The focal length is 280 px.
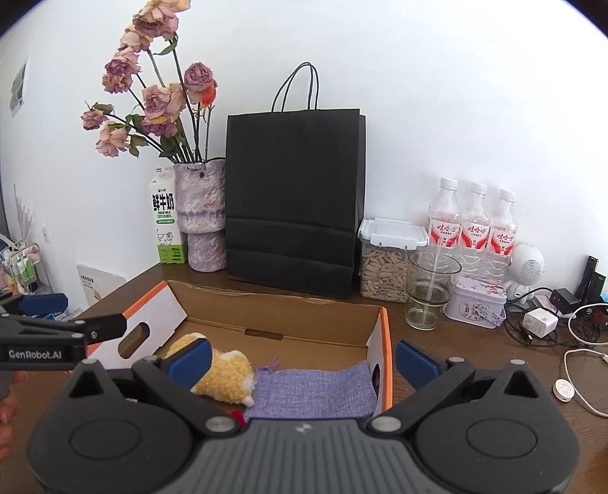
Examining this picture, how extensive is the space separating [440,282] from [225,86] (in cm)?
59.2

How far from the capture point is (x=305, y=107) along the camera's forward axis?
0.492 m

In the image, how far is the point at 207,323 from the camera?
0.423 m

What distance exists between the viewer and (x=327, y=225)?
1.536 ft

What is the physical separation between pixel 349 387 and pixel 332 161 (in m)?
0.328

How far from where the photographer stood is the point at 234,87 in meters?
0.514

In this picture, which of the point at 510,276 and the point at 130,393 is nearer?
the point at 130,393

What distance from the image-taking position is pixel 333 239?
47.3 cm

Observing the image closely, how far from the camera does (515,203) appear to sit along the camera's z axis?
43.7 centimetres

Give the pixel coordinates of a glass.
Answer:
(431, 291)

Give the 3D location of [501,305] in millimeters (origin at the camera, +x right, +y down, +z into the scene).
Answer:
(332, 53, 393)

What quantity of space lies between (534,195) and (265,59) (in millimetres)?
623

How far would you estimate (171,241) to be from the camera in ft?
2.029

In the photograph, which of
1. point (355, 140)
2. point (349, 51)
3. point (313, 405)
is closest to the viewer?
point (313, 405)

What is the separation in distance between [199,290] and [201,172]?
24.0 centimetres

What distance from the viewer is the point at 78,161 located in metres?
0.761

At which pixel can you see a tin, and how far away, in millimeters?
(477, 308), 412 millimeters

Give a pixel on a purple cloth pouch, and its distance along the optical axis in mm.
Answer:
(315, 391), 306 mm

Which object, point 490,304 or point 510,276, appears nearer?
point 490,304

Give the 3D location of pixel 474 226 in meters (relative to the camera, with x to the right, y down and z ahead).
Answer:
(0.308, -0.087, 0.441)
